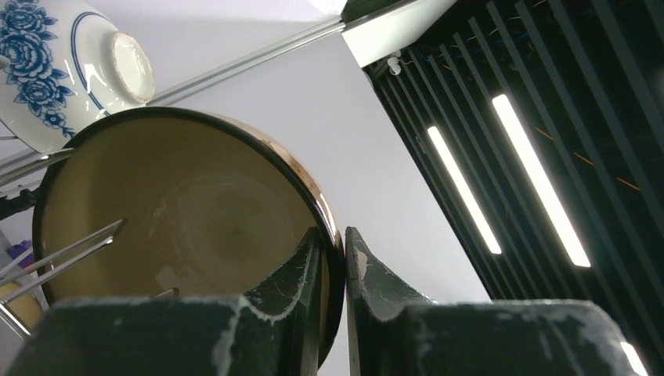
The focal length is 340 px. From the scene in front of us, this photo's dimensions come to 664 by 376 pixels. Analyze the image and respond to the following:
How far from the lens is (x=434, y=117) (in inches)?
105.22

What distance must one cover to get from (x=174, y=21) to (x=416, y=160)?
2762 millimetres

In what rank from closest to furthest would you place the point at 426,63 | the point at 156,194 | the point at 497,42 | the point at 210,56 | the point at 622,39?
the point at 156,194, the point at 210,56, the point at 622,39, the point at 497,42, the point at 426,63

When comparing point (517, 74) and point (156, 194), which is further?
point (517, 74)

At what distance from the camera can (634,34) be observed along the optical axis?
135.1 cm

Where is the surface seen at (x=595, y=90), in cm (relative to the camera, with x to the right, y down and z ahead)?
(118.5, -45.2, 153.6)

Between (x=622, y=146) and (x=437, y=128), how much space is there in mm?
1285

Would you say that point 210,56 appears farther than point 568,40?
No

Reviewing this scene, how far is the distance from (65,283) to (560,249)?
2777mm

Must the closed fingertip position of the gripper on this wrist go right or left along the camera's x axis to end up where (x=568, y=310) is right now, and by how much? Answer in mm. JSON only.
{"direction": "right", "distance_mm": 25}

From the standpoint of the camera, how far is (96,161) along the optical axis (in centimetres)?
14.9

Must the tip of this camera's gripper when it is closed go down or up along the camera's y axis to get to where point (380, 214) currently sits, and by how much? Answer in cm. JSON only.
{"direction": "down", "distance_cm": 5.3}

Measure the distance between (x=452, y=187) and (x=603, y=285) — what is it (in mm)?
1276

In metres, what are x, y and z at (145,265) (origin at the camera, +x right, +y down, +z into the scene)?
(-0.103, 0.041, 0.179)

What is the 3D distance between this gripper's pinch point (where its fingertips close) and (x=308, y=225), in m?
0.02

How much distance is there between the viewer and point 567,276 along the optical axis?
2.40 m

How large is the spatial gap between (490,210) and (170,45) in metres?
2.69

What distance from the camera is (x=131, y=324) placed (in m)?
0.03

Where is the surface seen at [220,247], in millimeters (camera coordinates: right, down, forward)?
(-66, 33, 190)

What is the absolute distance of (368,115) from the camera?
0.98 meters

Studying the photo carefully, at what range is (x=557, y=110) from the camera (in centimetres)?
183.3

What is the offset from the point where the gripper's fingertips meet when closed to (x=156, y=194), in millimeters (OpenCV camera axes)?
(-92, -16, 25)

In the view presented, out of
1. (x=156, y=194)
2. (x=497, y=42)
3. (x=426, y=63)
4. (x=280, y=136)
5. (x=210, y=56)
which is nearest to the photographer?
(x=156, y=194)

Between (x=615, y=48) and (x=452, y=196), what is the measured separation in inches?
70.83

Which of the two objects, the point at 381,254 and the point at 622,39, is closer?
the point at 381,254

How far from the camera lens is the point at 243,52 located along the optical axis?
853 mm

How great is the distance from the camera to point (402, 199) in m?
0.99
